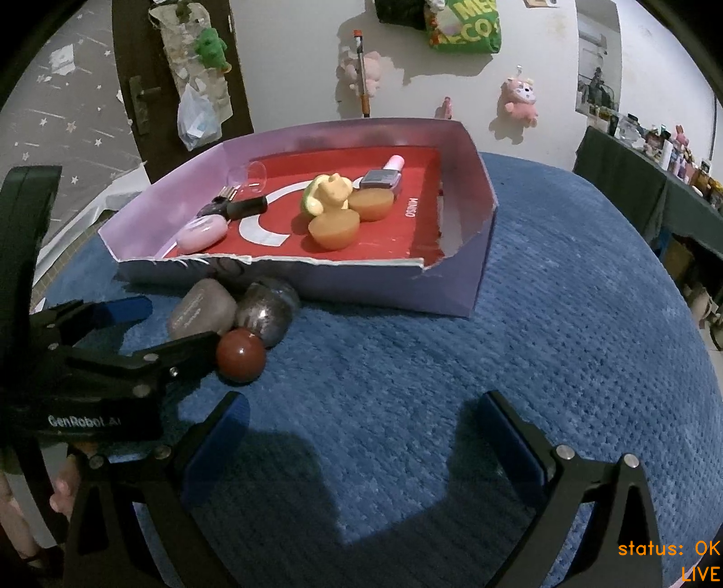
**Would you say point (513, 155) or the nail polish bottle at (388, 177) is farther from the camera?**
Point (513, 155) is further away.

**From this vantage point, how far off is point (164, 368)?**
9.6 cm from the camera.

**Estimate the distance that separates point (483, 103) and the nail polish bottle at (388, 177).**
Somewhere around 128.1 cm.

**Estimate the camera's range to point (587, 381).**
Close to 10.9 cm.

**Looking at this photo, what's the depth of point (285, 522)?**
Maybe 8.7 cm.

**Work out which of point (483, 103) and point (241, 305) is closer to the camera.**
Point (241, 305) sits closer.

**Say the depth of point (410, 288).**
Estimated at 13.4 cm.

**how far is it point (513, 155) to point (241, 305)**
Roughly 153.8 cm.

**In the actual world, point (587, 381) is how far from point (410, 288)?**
My estimate is 11.1 cm.

